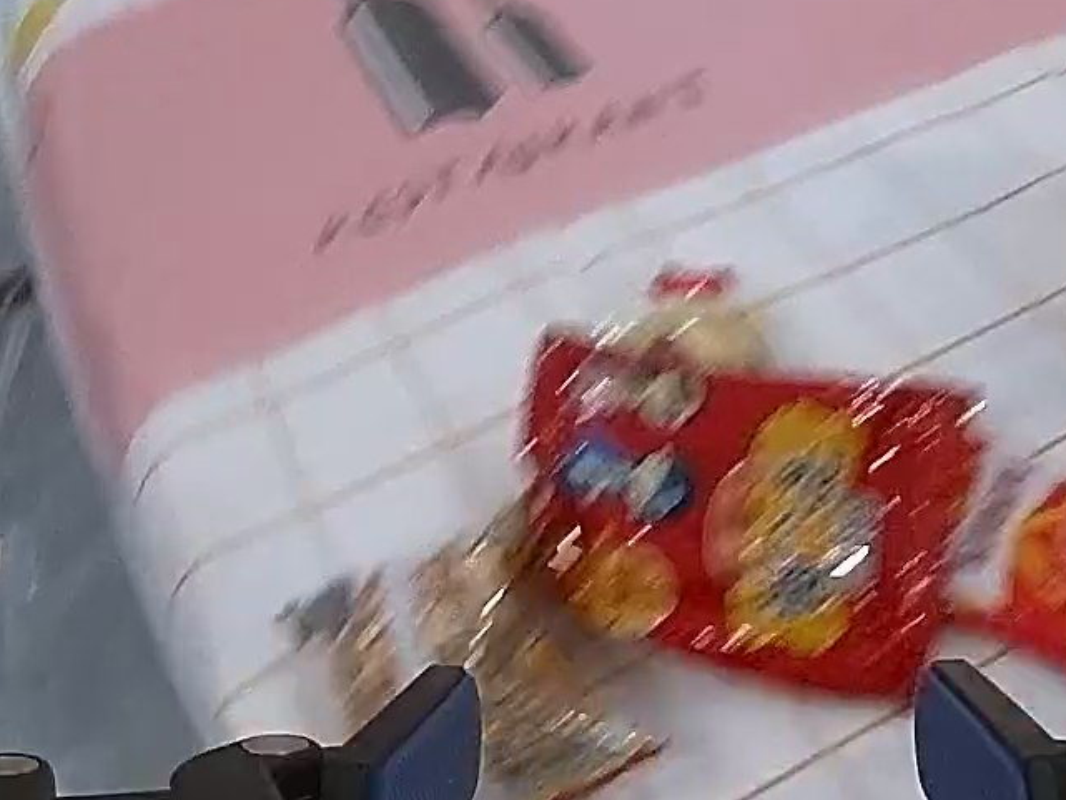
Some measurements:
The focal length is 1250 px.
> Am I right that the large red packet located at (775,526) is wider than 50 millimetres?
yes
> Whats the length of the large red packet located at (775,526)
Give it in mm. A rough figure will do.
approx. 114 millimetres
